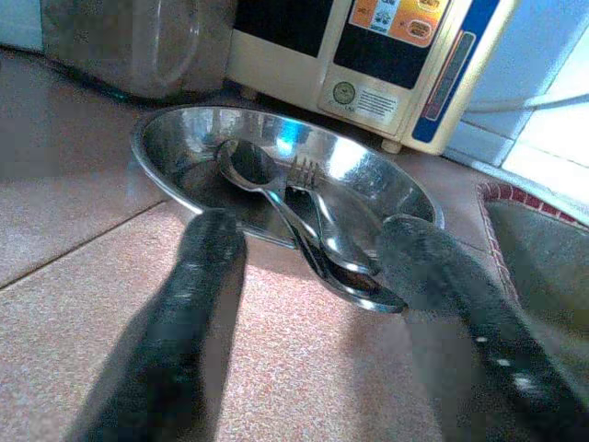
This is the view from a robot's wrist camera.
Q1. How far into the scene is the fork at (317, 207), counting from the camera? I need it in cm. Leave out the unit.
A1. 20.5

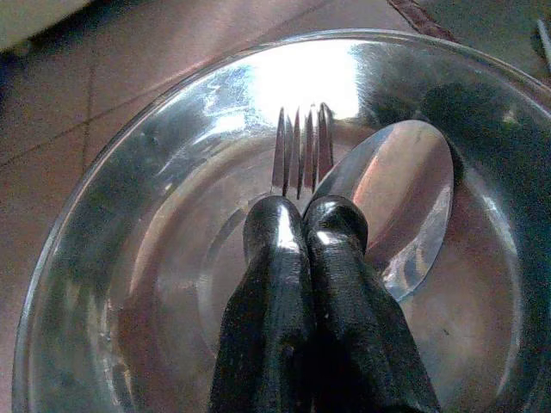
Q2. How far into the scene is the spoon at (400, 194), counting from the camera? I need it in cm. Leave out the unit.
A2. 10.9

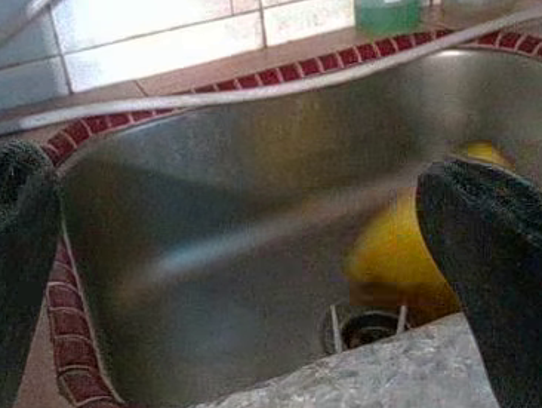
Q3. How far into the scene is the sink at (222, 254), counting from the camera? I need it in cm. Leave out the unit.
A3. 51.5

